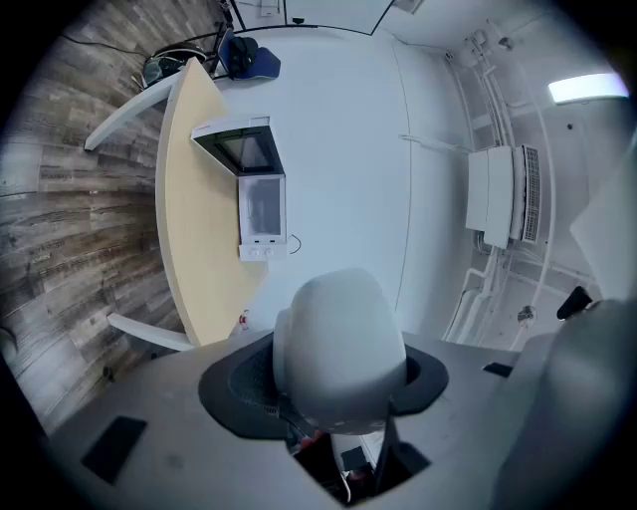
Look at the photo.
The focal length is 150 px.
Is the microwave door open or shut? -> The microwave door is open.
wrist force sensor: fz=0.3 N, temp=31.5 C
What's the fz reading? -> 0.3 N
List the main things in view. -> table, microwave, blue chair, air conditioner, ceiling light, pipes
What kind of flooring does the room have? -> It has wood-look plank flooring in greyish brown.
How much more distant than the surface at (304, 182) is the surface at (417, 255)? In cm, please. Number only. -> 30
